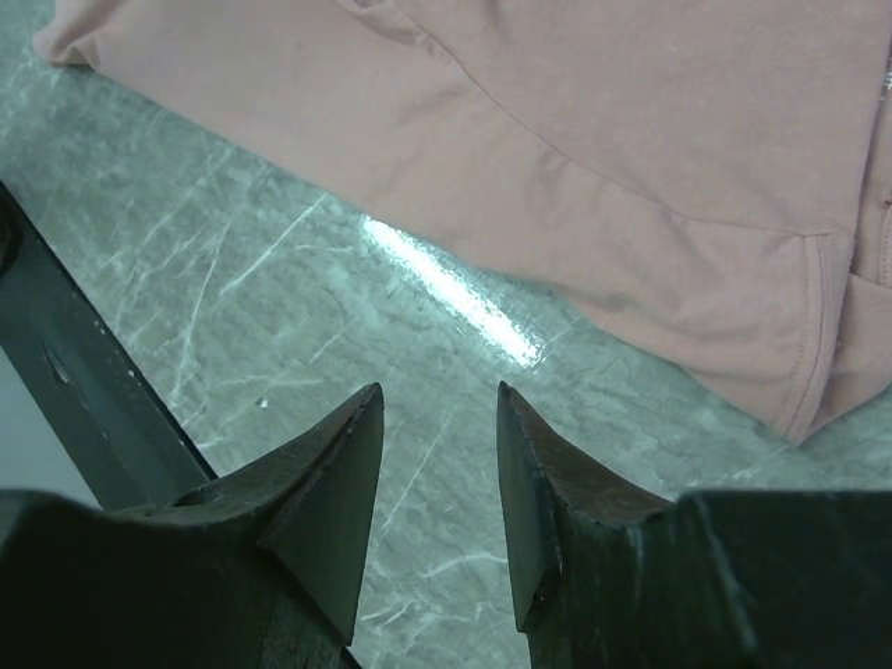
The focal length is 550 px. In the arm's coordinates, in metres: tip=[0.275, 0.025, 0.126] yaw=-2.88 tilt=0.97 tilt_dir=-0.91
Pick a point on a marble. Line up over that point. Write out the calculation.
Marble: at (258, 298)
Where the gripper would land: (573, 368)
Error right in the image ≈ -0.209 m
Error up in the image ≈ 0.036 m
Image right, in the arm's axes = (cos(yaw), sin(yaw)) = (cos(-2.88), sin(-2.88)) = (-0.966, -0.259)
Image up, in the arm's axes = (-sin(yaw), cos(yaw)) = (0.259, -0.966)
Move = error right × image right + error up × image up = -0.209 × (-0.966, -0.259) + 0.036 × (0.259, -0.966) = (0.211, 0.019) m
Target = tip + move = (0.275, 0.025) + (0.211, 0.019) = (0.486, 0.044) m
Distance to move = √(0.211² + 0.019²) = 0.212 m
Already lined up (within 0.02 m)? 0.212 ≥ 0.02, so no
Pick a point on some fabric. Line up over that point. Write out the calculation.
Fabric: at (666, 160)
Where the gripper would land: (573, 368)
Error right in the image ≈ 0.042 m
Error up in the image ≈ 0.087 m
Image right, in the arm's axes = (cos(yaw), sin(yaw)) = (cos(-2.88), sin(-2.88)) = (-0.966, -0.259)
Image up, in the arm's axes = (-sin(yaw), cos(yaw)) = (0.259, -0.966)
Move = error right × image right + error up × image up = 0.042 × (-0.966, -0.259) + 0.087 × (0.259, -0.966) = (-0.018, -0.095) m
Target = tip + move = (0.275, 0.025) + (-0.018, -0.095) = (0.257, -0.070) m
Distance to move = √((-0.018)² + (-0.095)²) = 0.097 m
Already lined up (within 0.02 m)? 0.097 ≥ 0.02, so no
